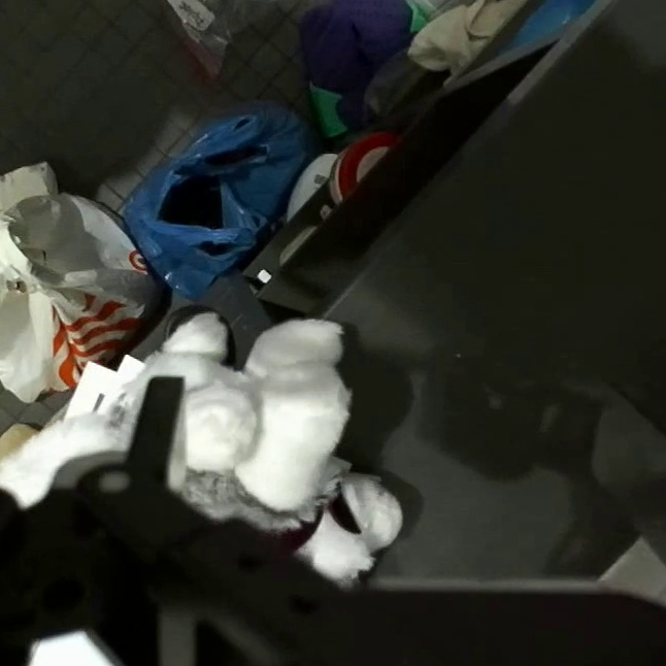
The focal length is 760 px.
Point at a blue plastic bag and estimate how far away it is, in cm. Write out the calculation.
Pixel: (206, 204)
Opposite edges: (145, 259), (306, 126)
Size in pixels = √((306 - 145)² + (259 - 126)²) = 209 px
True size ≈ 33.1 cm
Distance from the camera = focal length × true size / size in pixels = 760 × 33.1 / 209 = 120.4 cm
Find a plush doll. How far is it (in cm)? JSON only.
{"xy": [266, 410], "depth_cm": 29.1}
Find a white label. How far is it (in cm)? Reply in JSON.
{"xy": [197, 17], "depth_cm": 118.2}
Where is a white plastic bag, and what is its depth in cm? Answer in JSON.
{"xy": [60, 285], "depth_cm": 101.8}
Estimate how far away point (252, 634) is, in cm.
8.1
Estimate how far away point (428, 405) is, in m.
0.387
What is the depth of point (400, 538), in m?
0.398
